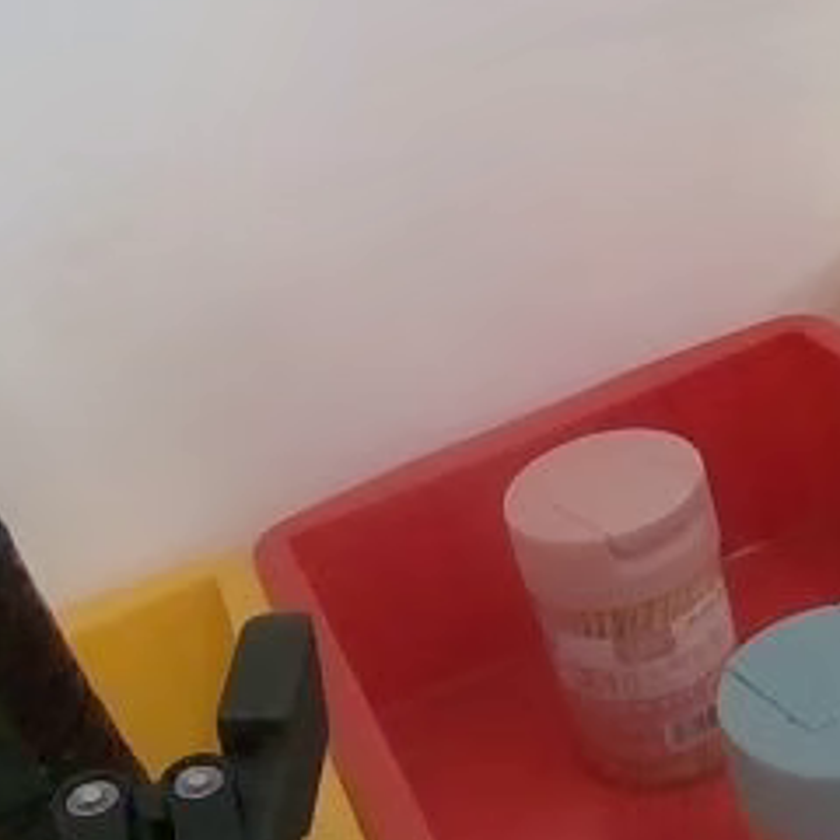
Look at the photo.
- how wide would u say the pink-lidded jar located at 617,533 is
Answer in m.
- about 0.045 meters
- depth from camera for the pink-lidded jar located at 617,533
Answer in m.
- about 0.327 meters
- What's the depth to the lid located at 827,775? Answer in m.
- about 0.243 meters
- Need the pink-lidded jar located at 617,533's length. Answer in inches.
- about 3.7 inches
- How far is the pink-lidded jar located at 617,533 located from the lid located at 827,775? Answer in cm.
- about 10.1 centimeters
